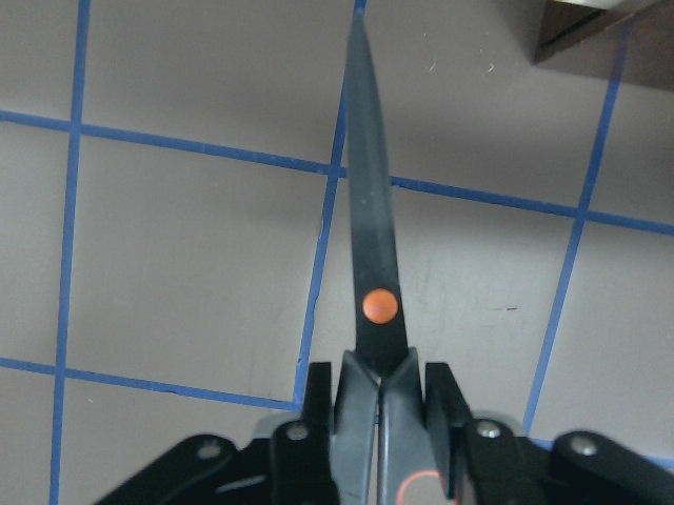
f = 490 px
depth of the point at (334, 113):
17.5 in.
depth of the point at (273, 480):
3.7 in.
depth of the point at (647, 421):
19.4 in.
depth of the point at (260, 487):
4.1 in.
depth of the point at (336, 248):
18.2 in.
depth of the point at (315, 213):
18.0 in.
